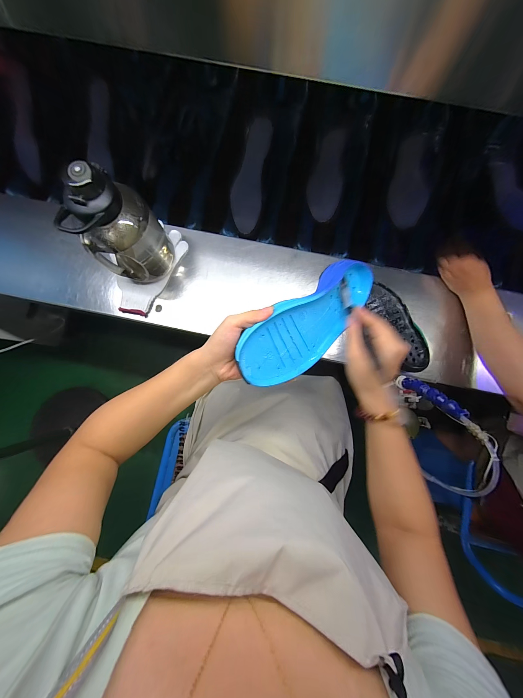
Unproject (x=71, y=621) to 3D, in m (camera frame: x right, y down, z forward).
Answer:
(-0.108, 0.154, 0.135)

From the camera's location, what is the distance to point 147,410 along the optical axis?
0.29 meters

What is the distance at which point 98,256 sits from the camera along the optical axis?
41.9 cm

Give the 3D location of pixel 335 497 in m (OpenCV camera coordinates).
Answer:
(0.124, 0.247, 0.396)

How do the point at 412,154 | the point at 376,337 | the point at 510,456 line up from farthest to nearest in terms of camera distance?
the point at 510,456 → the point at 412,154 → the point at 376,337

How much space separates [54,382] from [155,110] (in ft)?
3.50

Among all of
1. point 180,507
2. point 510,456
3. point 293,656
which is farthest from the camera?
point 510,456

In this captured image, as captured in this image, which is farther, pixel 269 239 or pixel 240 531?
pixel 269 239

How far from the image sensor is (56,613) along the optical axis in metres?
0.14

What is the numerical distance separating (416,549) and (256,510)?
0.21 metres

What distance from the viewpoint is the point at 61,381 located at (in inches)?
41.38

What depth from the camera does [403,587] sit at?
10.08 inches

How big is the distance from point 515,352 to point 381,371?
0.35m

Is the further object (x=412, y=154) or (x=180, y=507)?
(x=412, y=154)

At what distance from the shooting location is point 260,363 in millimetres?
299

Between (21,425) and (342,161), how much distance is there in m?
1.39

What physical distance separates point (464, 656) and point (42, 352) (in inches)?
52.69

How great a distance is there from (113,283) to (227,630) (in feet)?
1.93

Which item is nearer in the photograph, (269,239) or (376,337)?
(376,337)

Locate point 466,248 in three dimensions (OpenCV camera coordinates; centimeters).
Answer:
(43.8, -21.5, 50.8)

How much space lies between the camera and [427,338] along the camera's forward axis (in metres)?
0.53

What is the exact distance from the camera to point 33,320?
87.6 centimetres

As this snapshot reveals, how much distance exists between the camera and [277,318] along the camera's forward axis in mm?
301
